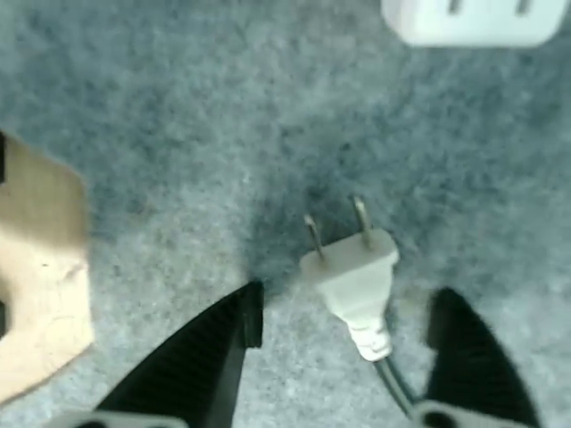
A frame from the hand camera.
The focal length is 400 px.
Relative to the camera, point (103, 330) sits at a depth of 12 centimeters.
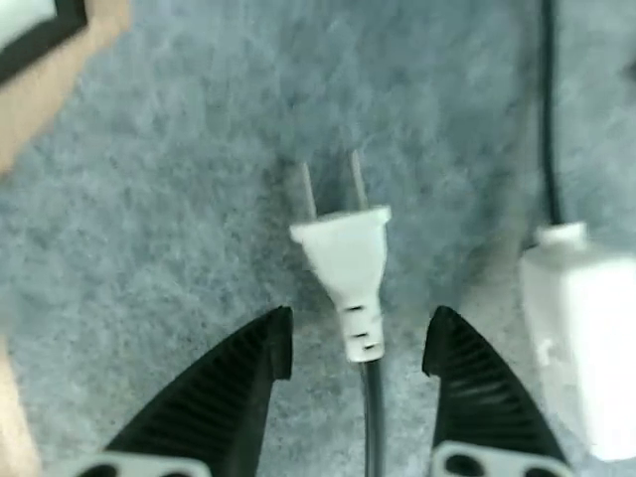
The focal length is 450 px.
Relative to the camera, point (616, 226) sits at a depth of 12 centimeters.
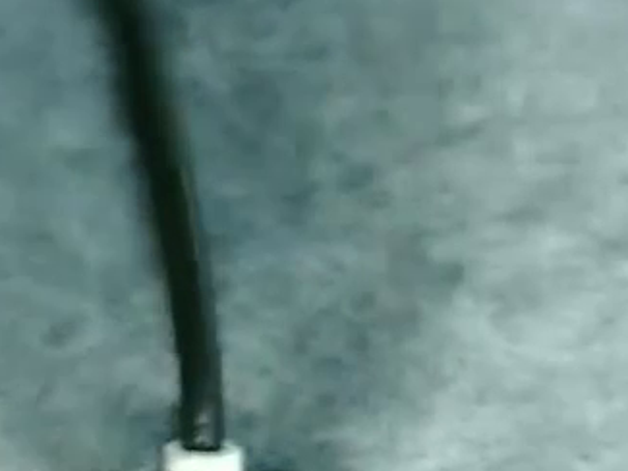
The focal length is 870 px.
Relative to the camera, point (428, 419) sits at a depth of 12 centimeters.
